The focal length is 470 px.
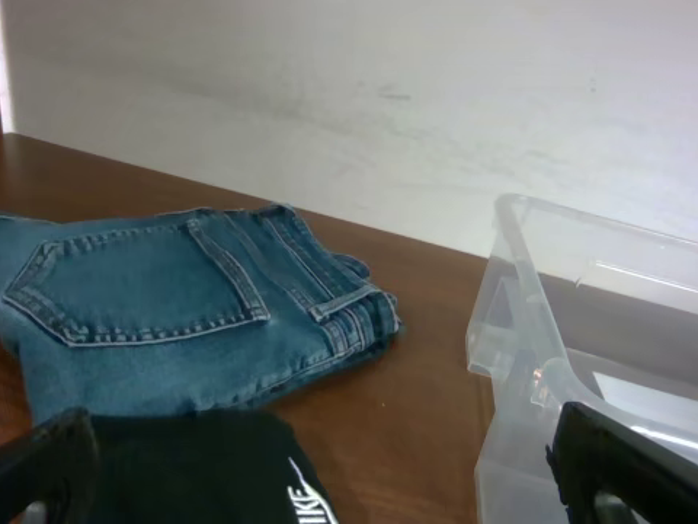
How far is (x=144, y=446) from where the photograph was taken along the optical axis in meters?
0.24

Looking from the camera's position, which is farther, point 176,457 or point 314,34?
point 314,34

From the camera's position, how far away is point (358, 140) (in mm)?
590

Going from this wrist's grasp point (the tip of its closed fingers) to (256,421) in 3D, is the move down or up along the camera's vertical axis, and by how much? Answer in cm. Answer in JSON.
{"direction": "down", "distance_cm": 6.0}

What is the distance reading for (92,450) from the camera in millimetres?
92

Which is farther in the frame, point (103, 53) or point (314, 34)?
point (103, 53)

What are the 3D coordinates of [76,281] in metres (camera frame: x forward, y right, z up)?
(0.303, -0.180, -0.013)

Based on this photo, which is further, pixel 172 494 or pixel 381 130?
pixel 381 130

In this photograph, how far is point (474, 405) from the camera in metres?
0.38

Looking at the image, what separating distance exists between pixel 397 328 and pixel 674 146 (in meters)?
0.40

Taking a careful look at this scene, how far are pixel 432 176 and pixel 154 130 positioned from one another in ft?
1.23

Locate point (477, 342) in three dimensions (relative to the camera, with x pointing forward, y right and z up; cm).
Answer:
(41.1, 11.0, -7.0)

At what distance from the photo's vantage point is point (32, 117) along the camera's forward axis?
2.110ft

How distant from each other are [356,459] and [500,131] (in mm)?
416

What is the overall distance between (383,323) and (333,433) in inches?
3.88

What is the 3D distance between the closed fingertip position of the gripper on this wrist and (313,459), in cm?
22.4

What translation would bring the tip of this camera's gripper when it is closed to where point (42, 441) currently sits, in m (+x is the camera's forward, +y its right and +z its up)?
(-0.019, -0.046, 0.004)

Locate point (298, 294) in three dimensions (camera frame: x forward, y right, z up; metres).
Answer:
(0.366, -0.039, -0.025)

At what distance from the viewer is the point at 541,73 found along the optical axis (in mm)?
528

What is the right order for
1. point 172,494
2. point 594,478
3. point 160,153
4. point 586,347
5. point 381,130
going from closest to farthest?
point 594,478 < point 172,494 < point 586,347 < point 381,130 < point 160,153

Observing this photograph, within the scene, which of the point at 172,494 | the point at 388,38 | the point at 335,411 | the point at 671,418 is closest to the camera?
the point at 172,494

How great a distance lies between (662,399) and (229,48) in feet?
1.94

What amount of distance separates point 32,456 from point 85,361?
0.21 m

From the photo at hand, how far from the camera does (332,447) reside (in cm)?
30.9

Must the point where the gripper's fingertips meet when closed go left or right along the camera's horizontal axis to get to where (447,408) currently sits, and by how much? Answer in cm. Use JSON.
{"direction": "right", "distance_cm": 8.0}

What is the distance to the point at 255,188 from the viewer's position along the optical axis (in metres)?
0.64

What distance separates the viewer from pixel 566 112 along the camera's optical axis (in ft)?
1.77
